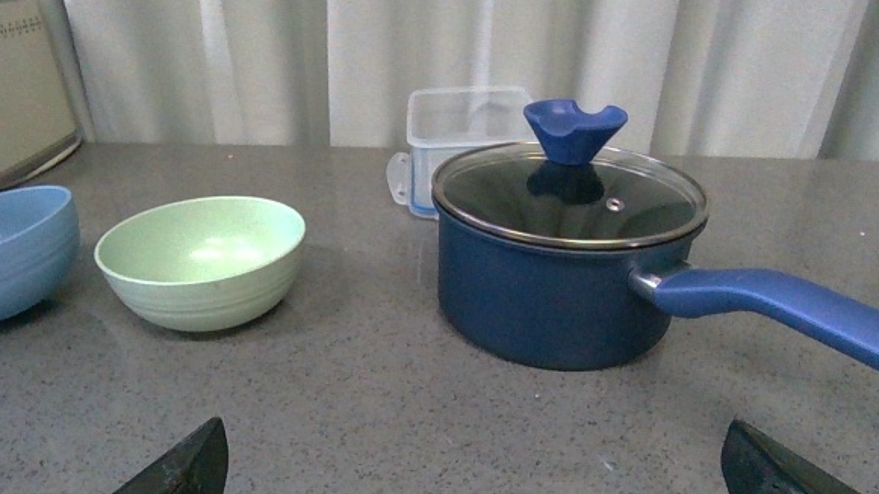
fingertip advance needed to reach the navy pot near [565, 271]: 21 cm
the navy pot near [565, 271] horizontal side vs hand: right
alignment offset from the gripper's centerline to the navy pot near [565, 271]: right: 7 cm; down: 8 cm
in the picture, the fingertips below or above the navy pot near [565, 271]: below
